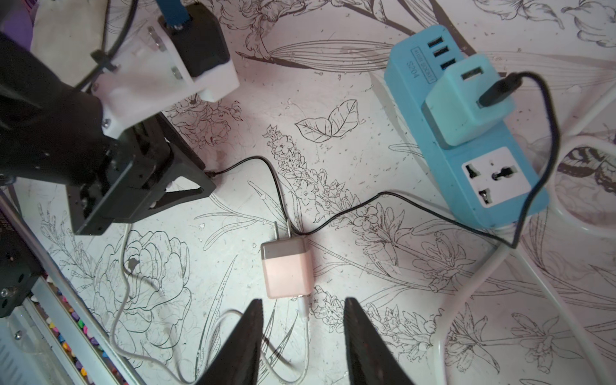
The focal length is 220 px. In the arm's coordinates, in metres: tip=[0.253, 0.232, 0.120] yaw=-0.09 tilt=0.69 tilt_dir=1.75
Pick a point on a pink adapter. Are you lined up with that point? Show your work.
Pink adapter: pixel (288, 269)
Going straight down, the gripper lands at: (329, 272)
Error right in the image ≈ -0.032 m
Error up in the image ≈ 0.005 m
Image right, in the arm's axes = (cos(yaw), sin(yaw)) = (cos(-0.09), sin(-0.09)) = (0.996, -0.090)
Image up, in the arm's axes = (-sin(yaw), cos(yaw)) = (0.090, 0.996)
Move = error right × image right + error up × image up = -0.032 × (0.996, -0.090) + 0.005 × (0.090, 0.996) = (-0.031, 0.008) m
Target = tip + move = (0.253, 0.232) + (-0.031, 0.008) = (0.222, 0.240) m
Length of the move = √((-0.031)² + 0.008²) = 0.032 m
Lined up (within 0.02 m)? 0.032 ≥ 0.02, so no
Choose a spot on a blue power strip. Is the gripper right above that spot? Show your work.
Blue power strip: pixel (493, 186)
Going straight down, the gripper lands at: (329, 272)
Error right in the image ≈ 0.123 m
Error up in the image ≈ 0.065 m
Image right, in the arm's axes = (cos(yaw), sin(yaw)) = (cos(-0.09), sin(-0.09)) = (0.996, -0.090)
Image up, in the arm's axes = (-sin(yaw), cos(yaw)) = (0.090, 0.996)
Move = error right × image right + error up × image up = 0.123 × (0.996, -0.090) + 0.065 × (0.090, 0.996) = (0.128, 0.054) m
Target = tip + move = (0.253, 0.232) + (0.128, 0.054) = (0.381, 0.286) m
Length of the move = √(0.128² + 0.054²) = 0.139 m
Lined up (within 0.02 m)? 0.139 ≥ 0.02, so no
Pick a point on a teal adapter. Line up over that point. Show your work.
Teal adapter: pixel (466, 99)
Going straight down, the gripper lands at: (329, 272)
Error right in the image ≈ 0.090 m
Error up in the image ≈ 0.105 m
Image right, in the arm's axes = (cos(yaw), sin(yaw)) = (cos(-0.09), sin(-0.09)) = (0.996, -0.090)
Image up, in the arm's axes = (-sin(yaw), cos(yaw)) = (0.090, 0.996)
Move = error right × image right + error up × image up = 0.090 × (0.996, -0.090) + 0.105 × (0.090, 0.996) = (0.099, 0.096) m
Target = tip + move = (0.253, 0.232) + (0.099, 0.096) = (0.352, 0.328) m
Length of the move = √(0.099² + 0.096²) = 0.138 m
Lined up already (within 0.02 m)? 0.138 ≥ 0.02, so no
